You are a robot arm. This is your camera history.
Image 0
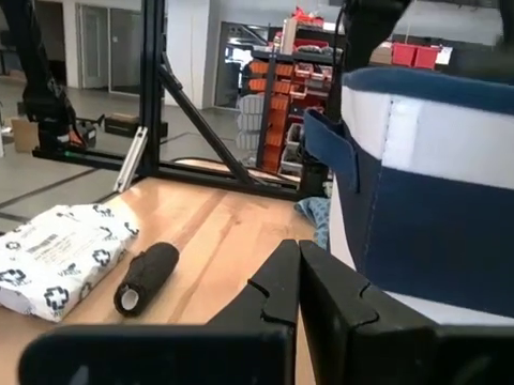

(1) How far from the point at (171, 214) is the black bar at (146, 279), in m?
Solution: 0.25 m.
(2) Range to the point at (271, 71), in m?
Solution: 2.58 m.
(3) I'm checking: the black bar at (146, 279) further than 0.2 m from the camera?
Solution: Yes.
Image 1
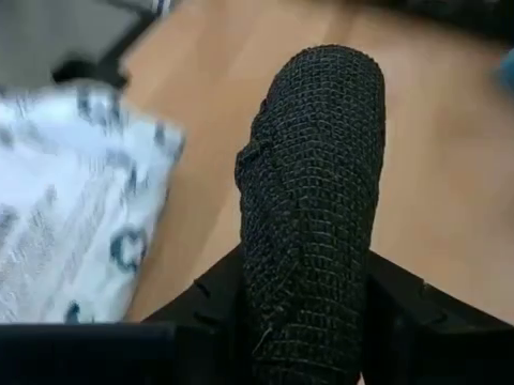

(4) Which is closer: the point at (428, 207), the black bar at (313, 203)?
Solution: The black bar at (313, 203).
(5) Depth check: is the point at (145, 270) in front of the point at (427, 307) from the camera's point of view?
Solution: No.
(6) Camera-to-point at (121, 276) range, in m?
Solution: 0.17 m.
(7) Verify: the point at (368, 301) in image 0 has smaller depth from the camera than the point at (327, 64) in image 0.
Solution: Yes.
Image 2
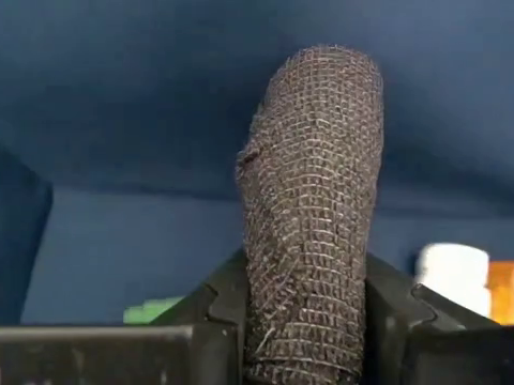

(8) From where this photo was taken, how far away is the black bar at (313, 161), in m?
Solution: 0.08 m.
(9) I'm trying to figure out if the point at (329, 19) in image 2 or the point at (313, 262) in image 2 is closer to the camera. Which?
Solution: The point at (313, 262) in image 2.
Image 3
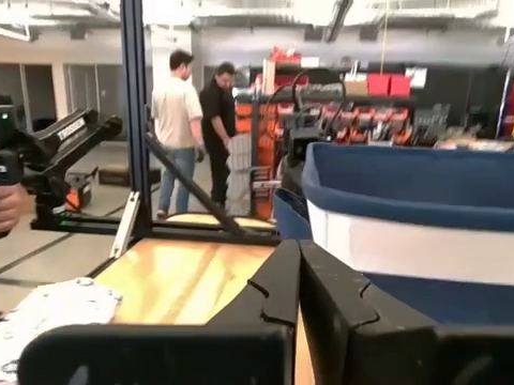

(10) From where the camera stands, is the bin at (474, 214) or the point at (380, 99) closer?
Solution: The bin at (474, 214).
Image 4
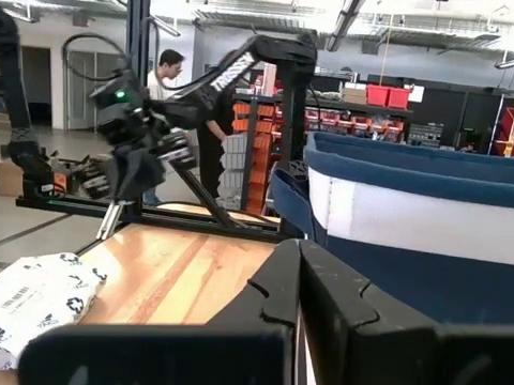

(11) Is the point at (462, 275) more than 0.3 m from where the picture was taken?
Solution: No.
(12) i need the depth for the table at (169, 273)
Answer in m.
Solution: 0.58 m.
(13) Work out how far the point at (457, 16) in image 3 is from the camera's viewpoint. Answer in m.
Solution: 3.66 m.
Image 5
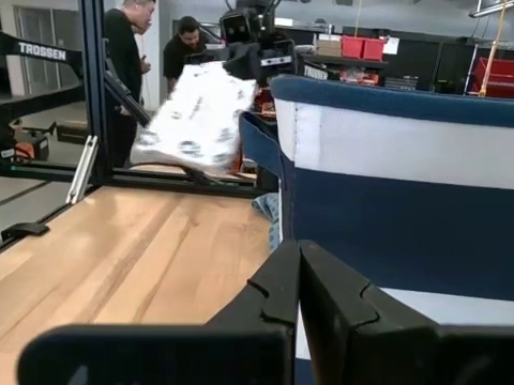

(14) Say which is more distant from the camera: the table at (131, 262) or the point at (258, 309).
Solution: The table at (131, 262).
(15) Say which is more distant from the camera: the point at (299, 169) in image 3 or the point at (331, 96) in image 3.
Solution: The point at (331, 96) in image 3.
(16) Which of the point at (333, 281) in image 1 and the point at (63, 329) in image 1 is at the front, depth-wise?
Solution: The point at (63, 329) in image 1.
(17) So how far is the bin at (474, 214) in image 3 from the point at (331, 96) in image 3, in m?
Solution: 2.26 m.
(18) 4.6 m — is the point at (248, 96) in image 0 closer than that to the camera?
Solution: Yes.
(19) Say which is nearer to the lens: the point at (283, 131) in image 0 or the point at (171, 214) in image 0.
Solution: The point at (171, 214) in image 0.
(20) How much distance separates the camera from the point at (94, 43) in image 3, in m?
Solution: 4.67 m.
